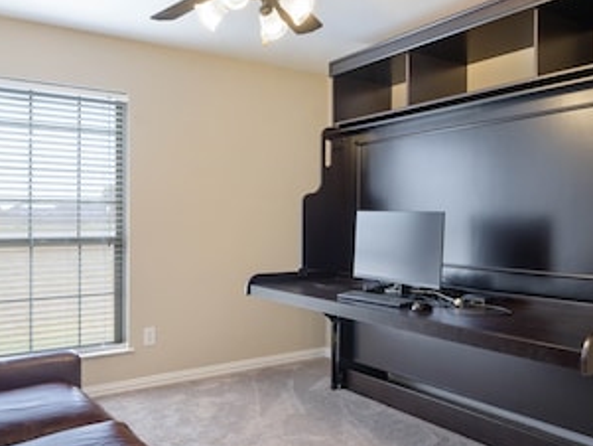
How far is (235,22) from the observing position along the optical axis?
354cm

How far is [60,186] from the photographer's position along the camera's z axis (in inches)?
147

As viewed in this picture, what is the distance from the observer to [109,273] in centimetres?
394

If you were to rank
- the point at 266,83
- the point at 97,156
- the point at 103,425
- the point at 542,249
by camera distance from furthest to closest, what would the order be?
the point at 266,83 > the point at 97,156 > the point at 542,249 > the point at 103,425

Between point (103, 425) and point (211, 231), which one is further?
point (211, 231)

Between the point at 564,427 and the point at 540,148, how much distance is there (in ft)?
4.28

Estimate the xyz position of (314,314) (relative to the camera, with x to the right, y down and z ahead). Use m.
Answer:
(0.14, 0.74, 4.84)

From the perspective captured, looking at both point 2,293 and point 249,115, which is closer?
point 2,293

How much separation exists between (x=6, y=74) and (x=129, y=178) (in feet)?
3.13

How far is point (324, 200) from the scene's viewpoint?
3858 millimetres

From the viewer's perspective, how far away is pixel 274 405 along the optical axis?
365 cm

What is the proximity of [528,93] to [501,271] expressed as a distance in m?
0.87

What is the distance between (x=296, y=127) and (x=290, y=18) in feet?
7.66

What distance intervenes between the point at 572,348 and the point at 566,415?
3.65 feet

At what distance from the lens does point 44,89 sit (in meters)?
3.63

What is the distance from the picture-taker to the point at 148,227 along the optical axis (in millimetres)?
4008

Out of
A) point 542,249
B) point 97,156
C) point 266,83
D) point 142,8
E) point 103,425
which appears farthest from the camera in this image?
point 266,83

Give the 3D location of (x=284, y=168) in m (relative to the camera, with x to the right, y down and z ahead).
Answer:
(-0.09, -0.43, 4.66)

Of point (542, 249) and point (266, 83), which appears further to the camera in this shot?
point (266, 83)

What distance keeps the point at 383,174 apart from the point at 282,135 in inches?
47.4

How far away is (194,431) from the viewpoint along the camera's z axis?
10.6 ft

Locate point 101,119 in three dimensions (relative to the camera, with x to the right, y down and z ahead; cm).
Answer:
(-128, -68, 386)

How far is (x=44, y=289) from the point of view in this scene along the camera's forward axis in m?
3.70
